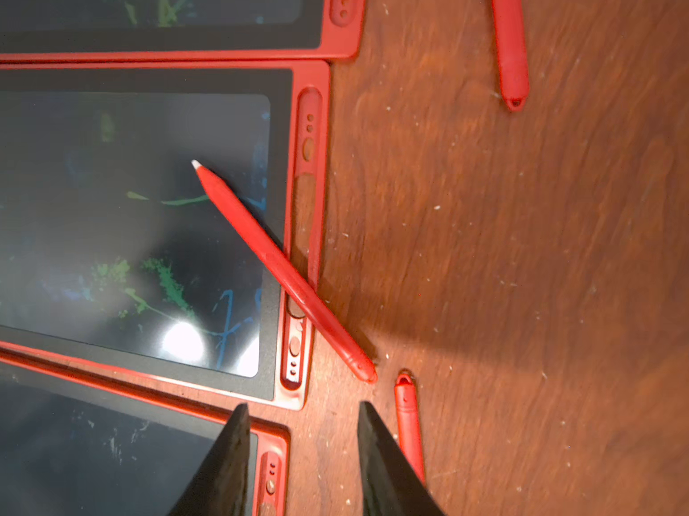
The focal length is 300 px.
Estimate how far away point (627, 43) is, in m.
0.099
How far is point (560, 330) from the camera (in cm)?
11.5
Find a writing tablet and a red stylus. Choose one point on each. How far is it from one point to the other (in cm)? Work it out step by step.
Writing tablet: pixel (75, 449), depth: about 17.3 cm
Red stylus: pixel (218, 192), depth: about 13.1 cm
Gap in the image plane: about 16.1 cm
Depth gap = 17.3 - 13.1 = 4.2 cm
Straight-line distance = sqrt(gap in the image plane^2 + depth gap^2) = sqrt(16.1^2 + 4.2^2) = 16.6 cm
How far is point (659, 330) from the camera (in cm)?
10.9
